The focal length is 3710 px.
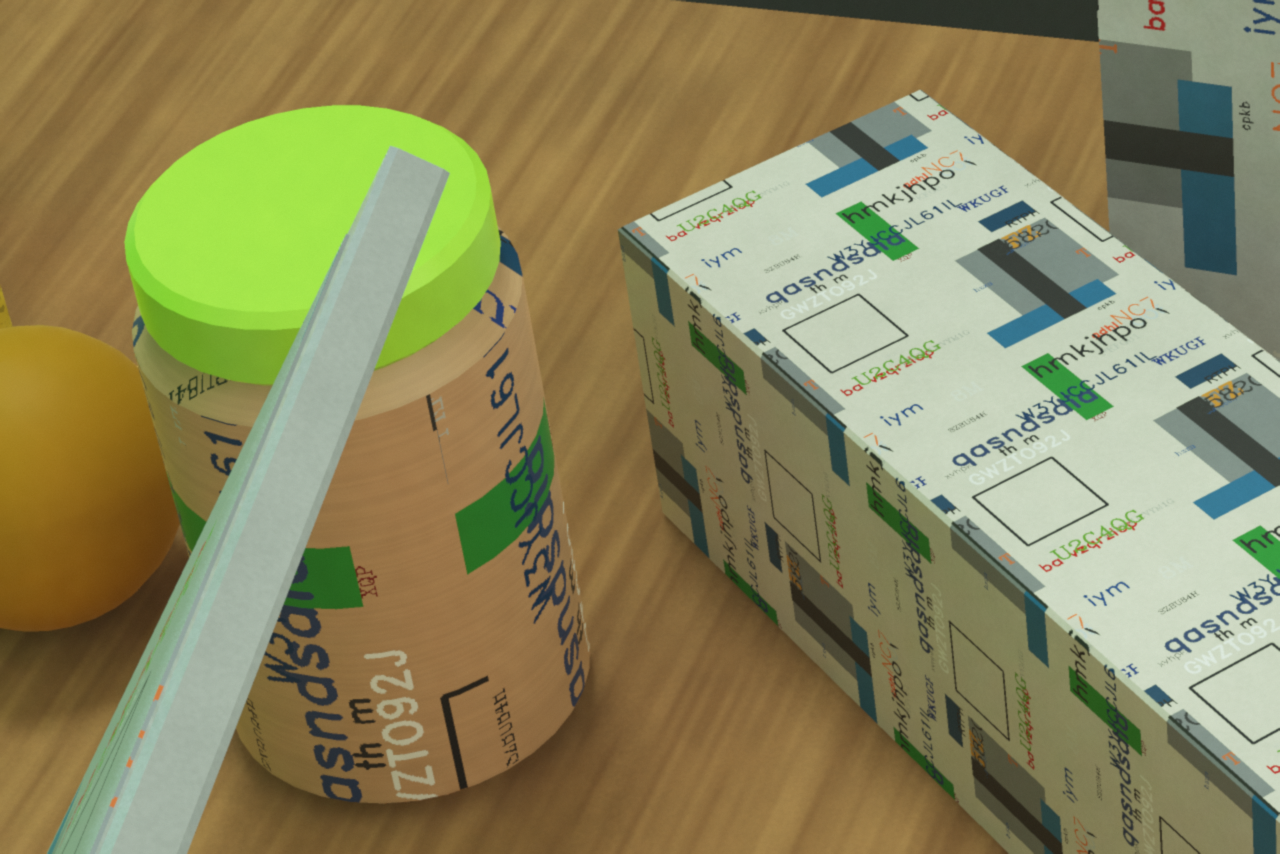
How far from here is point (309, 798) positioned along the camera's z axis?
65.4 centimetres

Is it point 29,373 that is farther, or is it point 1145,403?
point 29,373

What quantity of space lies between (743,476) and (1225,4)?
117mm

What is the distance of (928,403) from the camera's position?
23.99 inches

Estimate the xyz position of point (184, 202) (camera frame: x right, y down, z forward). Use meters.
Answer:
(-0.074, -0.037, 0.606)

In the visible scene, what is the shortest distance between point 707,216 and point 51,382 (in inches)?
4.79

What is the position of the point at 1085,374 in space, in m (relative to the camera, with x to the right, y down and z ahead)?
(0.073, -0.009, 0.610)

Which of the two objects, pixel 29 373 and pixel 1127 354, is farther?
pixel 29 373

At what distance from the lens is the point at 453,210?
59.5cm

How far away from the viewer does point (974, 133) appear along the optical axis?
66.7 centimetres

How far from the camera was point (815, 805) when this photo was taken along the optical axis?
0.637 metres

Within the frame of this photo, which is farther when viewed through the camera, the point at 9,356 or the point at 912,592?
the point at 9,356

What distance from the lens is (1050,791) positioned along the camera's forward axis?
1.954ft

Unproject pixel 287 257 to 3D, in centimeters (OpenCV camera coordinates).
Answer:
(-5.6, -2.7, 59.1)

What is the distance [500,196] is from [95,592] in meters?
0.155

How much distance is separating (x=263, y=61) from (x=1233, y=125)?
274 millimetres

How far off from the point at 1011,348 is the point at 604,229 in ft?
0.570

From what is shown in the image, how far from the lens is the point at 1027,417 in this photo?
0.604 meters

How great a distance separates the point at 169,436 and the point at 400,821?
8.5cm

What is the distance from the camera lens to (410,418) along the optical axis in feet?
1.944

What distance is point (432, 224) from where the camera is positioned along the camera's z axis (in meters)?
0.593
